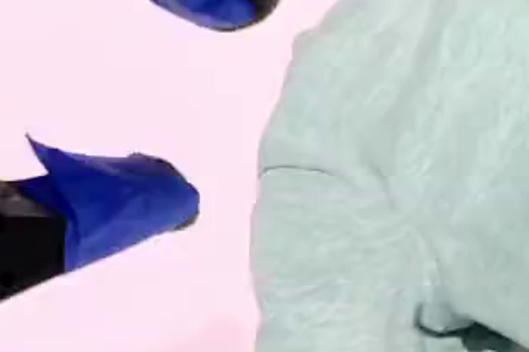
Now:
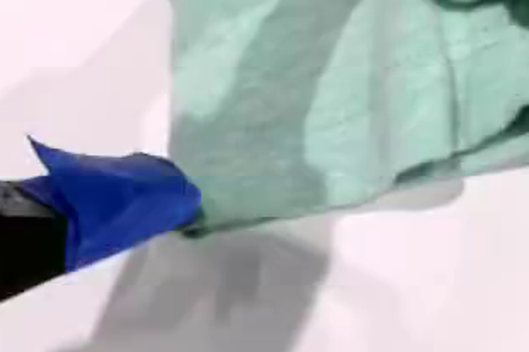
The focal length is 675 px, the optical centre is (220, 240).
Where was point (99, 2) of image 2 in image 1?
[213, 199]
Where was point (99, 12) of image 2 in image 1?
[212, 205]
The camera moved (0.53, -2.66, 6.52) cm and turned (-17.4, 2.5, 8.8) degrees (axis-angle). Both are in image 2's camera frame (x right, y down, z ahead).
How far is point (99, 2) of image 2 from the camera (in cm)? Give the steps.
In image 1: (213, 199)
Lens distortion: small
Corrected for the turn = (213, 199) rotated by (17.4, -2.5, -8.8) degrees = (159, -13)
Disparity in x = 159 - 99 = 60 px
Pixels from centre = 159 - 220 = -61 px
Depth = (focal length · move right - pixels from centre · move ahead) / disparity = (675 · 0.53 - (-61) · 6.52) / 60 = (357.75 - (-397.72)) / 60 = 755.47 / 60 = 12.6 cm
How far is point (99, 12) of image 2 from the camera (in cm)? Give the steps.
In image 1: (212, 205)
Lens distortion: small
Corrected for the turn = (212, 205) rotated by (17.4, -2.5, -8.8) degrees = (159, -6)
Disparity in x = 159 - 99 = 60 px
Pixels from centre = 159 - 220 = -61 px
Depth = (focal length · move right - pixels from centre · move ahead) / disparity = (675 · 0.53 - (-61) · 6.52) / 60 = (357.75 - (-397.72)) / 60 = 755.47 / 60 = 12.6 cm
